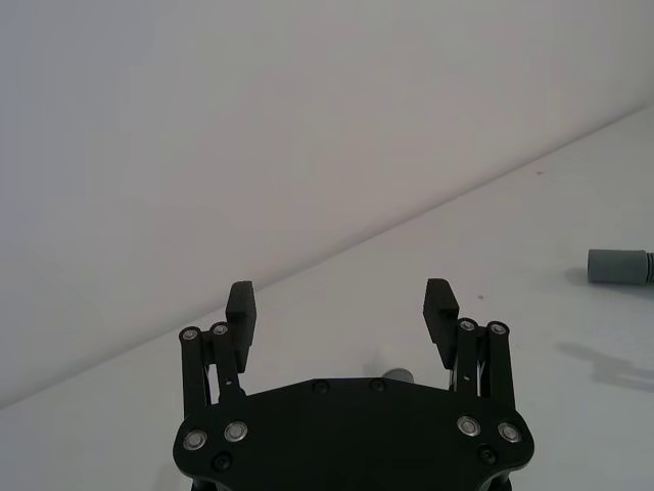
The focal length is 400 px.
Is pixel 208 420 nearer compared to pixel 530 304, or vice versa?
pixel 208 420

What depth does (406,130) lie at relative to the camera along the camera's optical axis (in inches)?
19.71

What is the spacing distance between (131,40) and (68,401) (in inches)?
14.18

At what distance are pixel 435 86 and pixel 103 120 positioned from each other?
1.214 ft

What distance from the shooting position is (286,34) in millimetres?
398

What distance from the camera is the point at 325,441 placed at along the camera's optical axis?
10.6cm

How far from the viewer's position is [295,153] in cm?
45.6

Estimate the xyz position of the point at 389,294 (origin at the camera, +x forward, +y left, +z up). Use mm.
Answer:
(425, -67, -50)

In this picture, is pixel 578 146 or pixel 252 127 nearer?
pixel 252 127

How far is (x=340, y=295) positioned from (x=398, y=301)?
66 mm

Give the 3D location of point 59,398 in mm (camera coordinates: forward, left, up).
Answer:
(420, 281, -160)

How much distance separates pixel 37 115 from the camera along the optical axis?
341 mm

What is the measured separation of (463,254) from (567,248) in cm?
10.3

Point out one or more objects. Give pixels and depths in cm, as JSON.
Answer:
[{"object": "cuff", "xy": [618, 266], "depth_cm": 34.4}]

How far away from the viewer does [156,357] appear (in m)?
0.44

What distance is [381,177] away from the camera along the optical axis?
20.30 inches

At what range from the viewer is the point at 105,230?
16.08 inches
